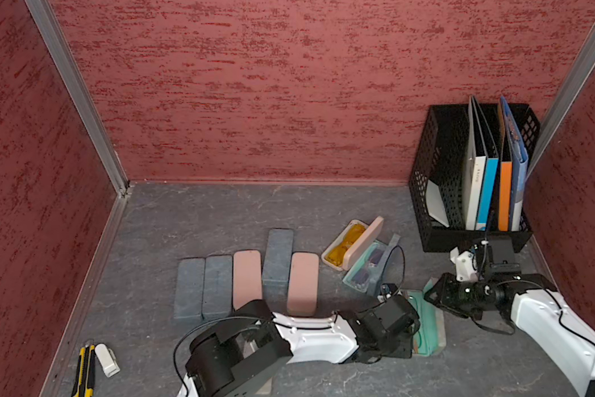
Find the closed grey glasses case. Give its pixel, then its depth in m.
(191, 272), 0.999 m
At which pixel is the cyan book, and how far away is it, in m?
(487, 204), 0.962 m
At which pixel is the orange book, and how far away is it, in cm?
(504, 172), 89.4 cm
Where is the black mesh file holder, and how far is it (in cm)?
(436, 184), 121.9 cm
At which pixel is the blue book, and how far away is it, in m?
(519, 169), 0.867 m
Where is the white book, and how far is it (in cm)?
(474, 173), 89.7 cm
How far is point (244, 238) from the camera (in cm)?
110.4
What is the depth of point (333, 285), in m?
1.014
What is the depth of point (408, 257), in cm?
105.9
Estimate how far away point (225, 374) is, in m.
0.511
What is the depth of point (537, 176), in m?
1.173
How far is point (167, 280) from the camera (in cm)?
102.6
